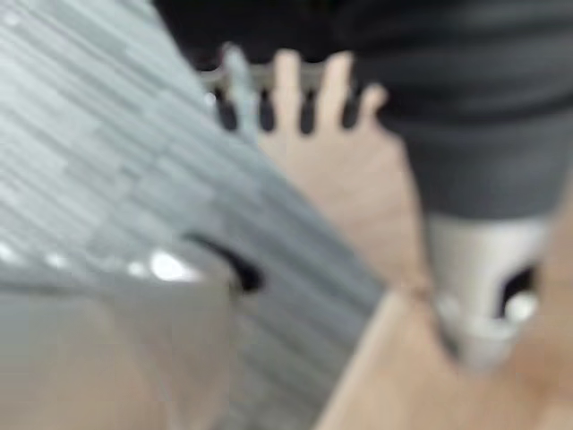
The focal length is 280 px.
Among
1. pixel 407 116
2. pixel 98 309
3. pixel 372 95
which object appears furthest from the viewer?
pixel 372 95

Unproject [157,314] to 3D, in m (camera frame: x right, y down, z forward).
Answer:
(-0.105, 0.065, 0.218)

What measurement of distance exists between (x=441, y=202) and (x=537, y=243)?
0.129 feet

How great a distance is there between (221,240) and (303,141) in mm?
266

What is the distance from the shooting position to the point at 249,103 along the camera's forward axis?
615 millimetres

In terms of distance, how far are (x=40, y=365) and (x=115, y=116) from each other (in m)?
0.61

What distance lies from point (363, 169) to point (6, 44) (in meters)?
0.81

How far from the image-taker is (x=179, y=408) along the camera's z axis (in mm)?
199

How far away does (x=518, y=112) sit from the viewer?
0.235 ft

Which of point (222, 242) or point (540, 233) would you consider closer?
point (540, 233)

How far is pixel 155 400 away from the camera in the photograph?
177mm

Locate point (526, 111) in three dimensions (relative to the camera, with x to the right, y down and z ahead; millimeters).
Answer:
(60, -31, 71)

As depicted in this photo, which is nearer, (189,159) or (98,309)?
(98,309)

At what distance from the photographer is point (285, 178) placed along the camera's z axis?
60.2 centimetres

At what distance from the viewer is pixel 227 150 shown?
1.958ft

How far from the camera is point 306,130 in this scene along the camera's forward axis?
145 mm

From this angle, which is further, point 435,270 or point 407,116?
point 435,270

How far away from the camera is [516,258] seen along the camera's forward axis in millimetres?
110

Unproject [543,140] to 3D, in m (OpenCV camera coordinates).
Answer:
(0.068, -0.025, 0.076)

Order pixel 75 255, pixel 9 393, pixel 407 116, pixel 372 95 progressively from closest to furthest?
pixel 407 116
pixel 9 393
pixel 372 95
pixel 75 255

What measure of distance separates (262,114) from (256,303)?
1.539 feet

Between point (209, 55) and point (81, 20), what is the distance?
79.0 centimetres

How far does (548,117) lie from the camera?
71mm
